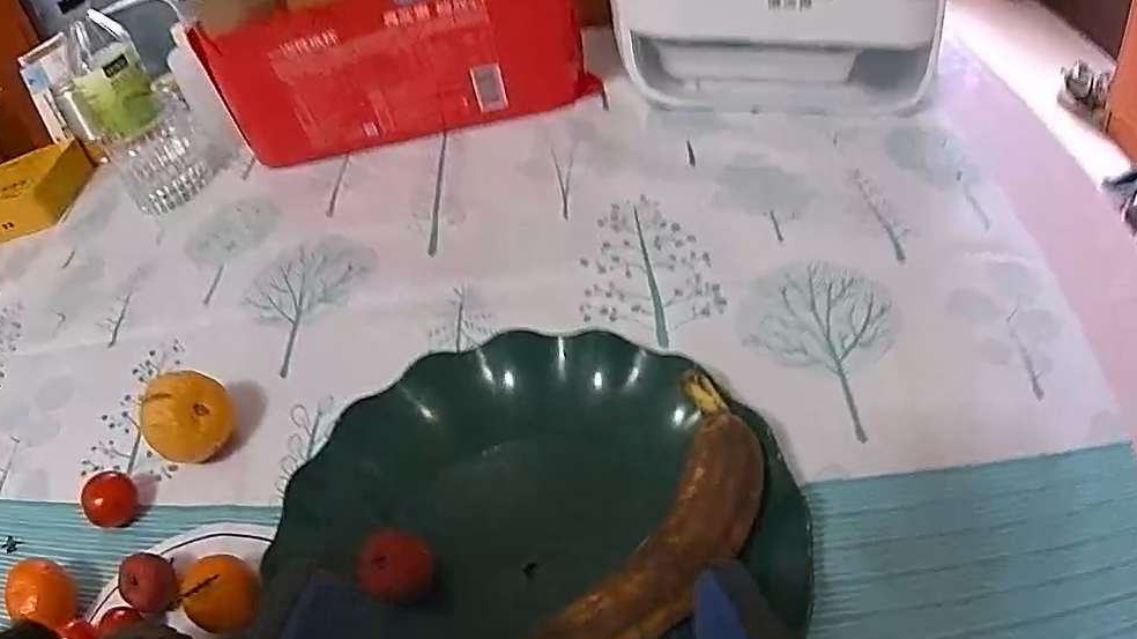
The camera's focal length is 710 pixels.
(1) If the arm was aimed at the small red fruit located at column 395, row 565 but stopped at the browned banana, on which side of its target did it miss, left or right?
Solution: right
(2) If I'm looking into the lens and want the small red fruit located at column 395, row 565 moved next to the browned banana, do I move it to my right or left?
Solution: left
